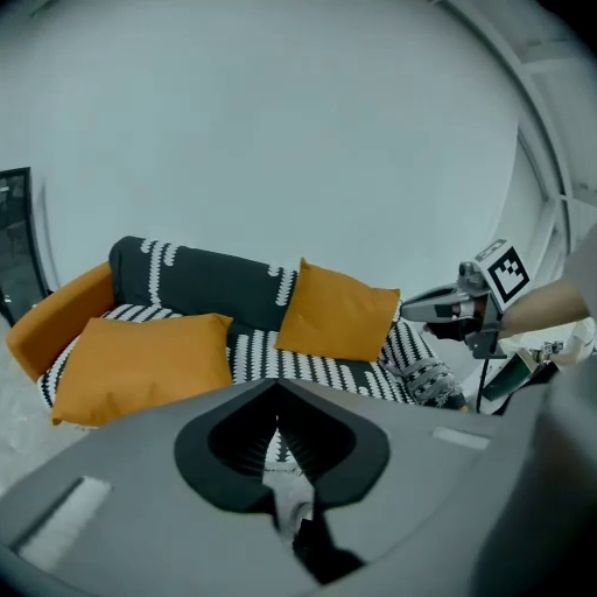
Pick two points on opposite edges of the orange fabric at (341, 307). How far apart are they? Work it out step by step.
Physical span: about 37.5 cm
Opposite edges: (326, 356), (351, 277)
Apparent span = sqrt((351 - 326)^2 + (356 - 277)^2) = 83 px
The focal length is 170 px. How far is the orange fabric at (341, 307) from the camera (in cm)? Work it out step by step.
Distance from the camera = focal length * physical span / apparent span = 170 * 37.5 / 83 = 76.8 cm
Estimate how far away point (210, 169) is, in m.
0.590
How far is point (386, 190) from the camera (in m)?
0.659
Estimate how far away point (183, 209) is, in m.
0.654
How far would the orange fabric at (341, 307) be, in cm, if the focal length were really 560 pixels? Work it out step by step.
Distance from the camera = focal length * physical span / apparent span = 560 * 37.5 / 83 = 253.0 cm
